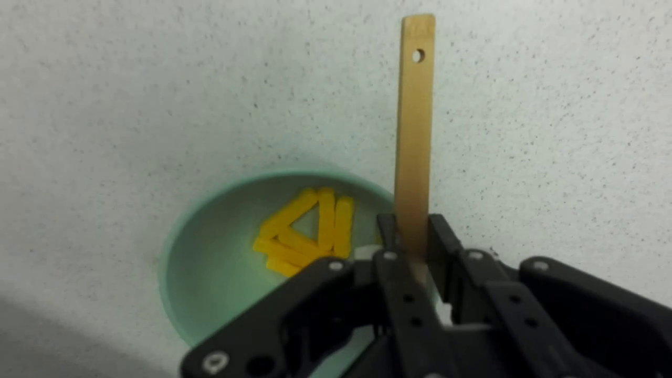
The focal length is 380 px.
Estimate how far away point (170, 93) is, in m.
0.26
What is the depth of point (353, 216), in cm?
29.7
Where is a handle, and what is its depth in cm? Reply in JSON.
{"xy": [415, 126], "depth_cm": 15.7}
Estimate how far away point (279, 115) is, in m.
0.27
